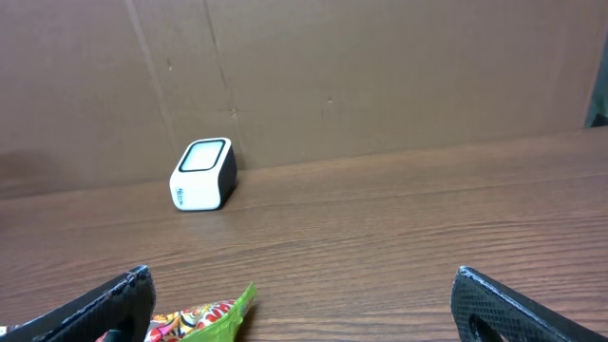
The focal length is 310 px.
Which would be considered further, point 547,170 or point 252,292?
point 547,170

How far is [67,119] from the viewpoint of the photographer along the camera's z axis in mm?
645

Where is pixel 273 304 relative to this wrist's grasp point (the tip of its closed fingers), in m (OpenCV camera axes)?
(-0.029, 0.106, 0.227)

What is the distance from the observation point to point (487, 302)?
7.7 centimetres

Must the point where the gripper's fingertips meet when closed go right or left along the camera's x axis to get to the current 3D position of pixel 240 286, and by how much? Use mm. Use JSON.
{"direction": "left", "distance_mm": 69}

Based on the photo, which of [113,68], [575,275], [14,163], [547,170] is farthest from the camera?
[14,163]

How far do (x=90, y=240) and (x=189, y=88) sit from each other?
0.32 metres

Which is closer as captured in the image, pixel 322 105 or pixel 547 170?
pixel 547 170

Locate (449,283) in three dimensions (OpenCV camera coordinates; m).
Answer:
(0.149, 0.114, 0.308)

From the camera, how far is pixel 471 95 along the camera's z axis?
57.0 cm

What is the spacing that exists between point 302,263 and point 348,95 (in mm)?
344

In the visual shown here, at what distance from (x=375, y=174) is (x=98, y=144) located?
23.19 inches

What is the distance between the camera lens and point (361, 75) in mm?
568

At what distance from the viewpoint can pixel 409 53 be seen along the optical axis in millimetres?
547

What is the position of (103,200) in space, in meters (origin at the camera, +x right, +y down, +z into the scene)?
(-0.409, 0.064, 0.631)

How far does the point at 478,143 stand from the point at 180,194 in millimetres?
556

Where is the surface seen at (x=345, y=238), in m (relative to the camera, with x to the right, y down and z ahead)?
(0.057, 0.090, 0.399)

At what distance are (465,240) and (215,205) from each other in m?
0.37

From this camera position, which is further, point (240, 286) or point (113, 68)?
point (113, 68)

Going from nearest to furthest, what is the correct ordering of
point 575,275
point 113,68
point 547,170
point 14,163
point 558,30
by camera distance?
point 575,275
point 547,170
point 558,30
point 113,68
point 14,163

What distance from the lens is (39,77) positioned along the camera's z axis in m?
0.61

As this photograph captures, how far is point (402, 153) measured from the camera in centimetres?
60.4

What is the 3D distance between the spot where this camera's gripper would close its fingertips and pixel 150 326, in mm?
199

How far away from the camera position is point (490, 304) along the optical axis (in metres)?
0.08

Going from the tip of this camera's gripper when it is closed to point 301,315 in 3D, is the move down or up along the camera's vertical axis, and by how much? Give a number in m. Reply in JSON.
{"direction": "down", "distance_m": 0.109}

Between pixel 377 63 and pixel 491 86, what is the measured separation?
0.705ft

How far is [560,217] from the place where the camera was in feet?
1.21
